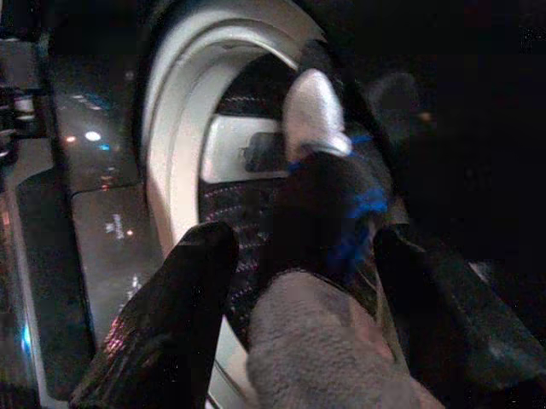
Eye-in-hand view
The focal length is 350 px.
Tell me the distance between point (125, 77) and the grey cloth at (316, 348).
16.6in
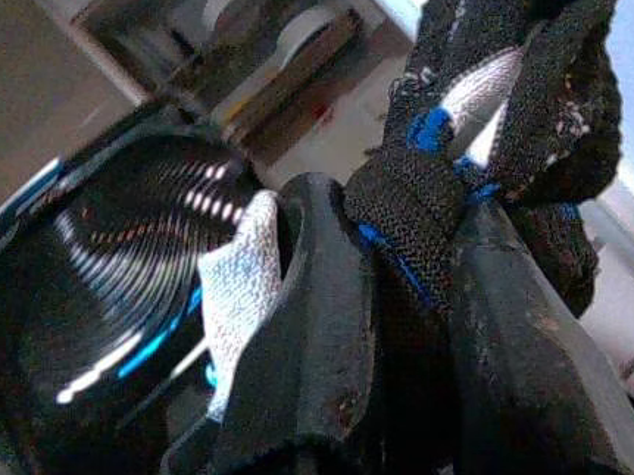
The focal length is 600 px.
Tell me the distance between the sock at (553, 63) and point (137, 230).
31.2in
